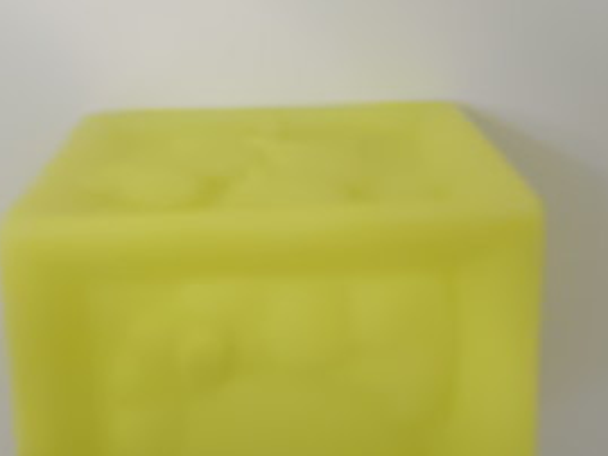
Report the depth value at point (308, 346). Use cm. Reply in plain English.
In this image, the depth of point (308, 346) is roughly 12 cm.
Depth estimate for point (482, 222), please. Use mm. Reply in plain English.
In camera coordinates, point (482, 222) has a depth of 117 mm.
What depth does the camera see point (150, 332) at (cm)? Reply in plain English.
Relative to the camera, point (150, 332) sits at a depth of 12 cm.
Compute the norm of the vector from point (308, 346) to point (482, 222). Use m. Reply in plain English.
The actual distance between point (308, 346) and point (482, 222) is close to 0.02 m.
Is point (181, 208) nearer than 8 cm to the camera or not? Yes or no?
No
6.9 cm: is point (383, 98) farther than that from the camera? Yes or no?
Yes
